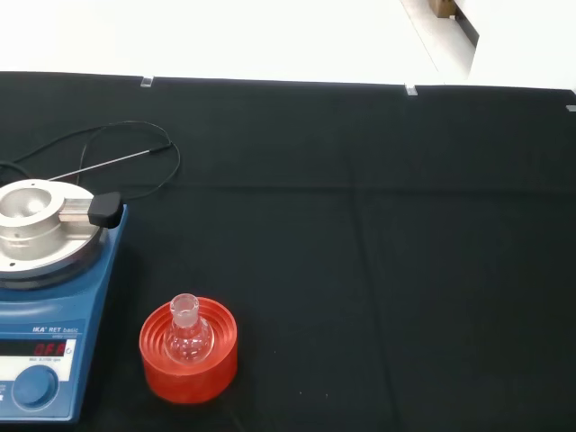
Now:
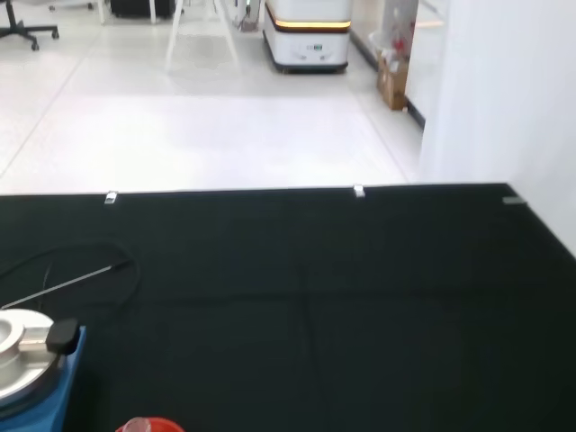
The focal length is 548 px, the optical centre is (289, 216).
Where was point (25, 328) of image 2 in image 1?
[66, 199]
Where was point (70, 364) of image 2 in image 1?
[112, 239]
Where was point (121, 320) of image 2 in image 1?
[161, 204]
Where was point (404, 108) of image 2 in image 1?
[451, 16]
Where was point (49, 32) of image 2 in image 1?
out of view
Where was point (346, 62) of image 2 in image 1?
out of view
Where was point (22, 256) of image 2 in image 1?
[57, 133]
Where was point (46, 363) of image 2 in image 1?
[88, 235]
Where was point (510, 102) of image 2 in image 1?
out of view
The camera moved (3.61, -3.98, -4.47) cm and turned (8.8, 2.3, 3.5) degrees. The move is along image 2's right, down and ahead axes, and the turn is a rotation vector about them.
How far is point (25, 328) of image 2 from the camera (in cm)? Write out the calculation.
Same point in image 1: (66, 199)
Lens distortion: small
Corrected for the turn = (66, 199) rotated by (-8.8, -2.3, -3.5) degrees = (40, 299)
Parallax in y = 299 − 328 = -29 px
Pixels from centre = 299 − 216 = 83 px
Depth = (focal length × move down − pixels from centre × move ahead) / parallax = (548 × (-3.98) − 83 × (-4.47)) / (-29) = (-2181.04 − (-371.01)) / (-29) = -1810.03 / (-29) = 62.4 cm
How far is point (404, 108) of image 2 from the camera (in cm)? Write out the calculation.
Same point in image 1: (451, 16)
Lens distortion: small
Corrected for the turn = (451, 16) rotated by (-8.8, -2.3, -3.5) degrees = (412, 100)
Parallax in x = 412 − 404 = 8 px, too small to triangulate
Depth by eye ≈ 359.2 cm
